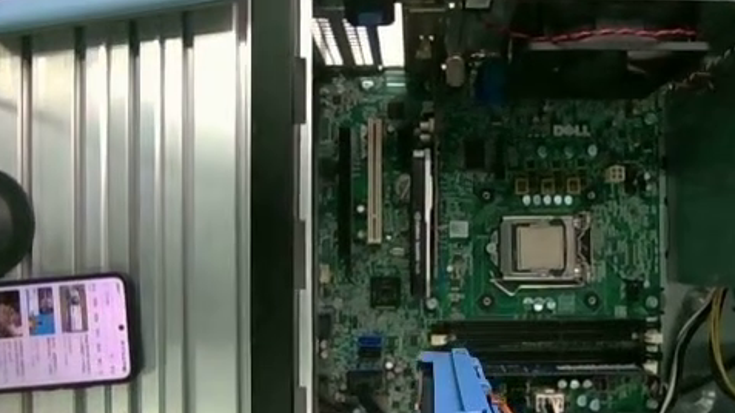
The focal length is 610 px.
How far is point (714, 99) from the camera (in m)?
0.371
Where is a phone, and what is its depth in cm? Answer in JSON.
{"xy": [39, 335], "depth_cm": 43.1}
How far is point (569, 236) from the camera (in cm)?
43.0
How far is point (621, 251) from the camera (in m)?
0.434
